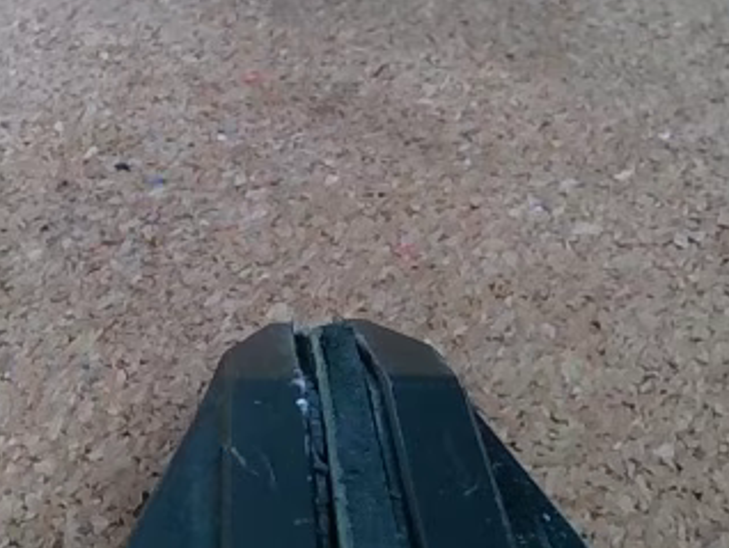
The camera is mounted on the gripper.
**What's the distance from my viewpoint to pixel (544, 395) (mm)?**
Approximately 111 mm.

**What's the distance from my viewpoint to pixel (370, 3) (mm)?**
Approximately 164 mm.

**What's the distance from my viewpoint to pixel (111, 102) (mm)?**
Approximately 141 mm.

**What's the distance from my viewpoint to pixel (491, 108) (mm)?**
Approximately 146 mm.

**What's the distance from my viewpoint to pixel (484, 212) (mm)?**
Approximately 131 mm.

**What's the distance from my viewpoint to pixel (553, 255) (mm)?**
Approximately 126 mm.

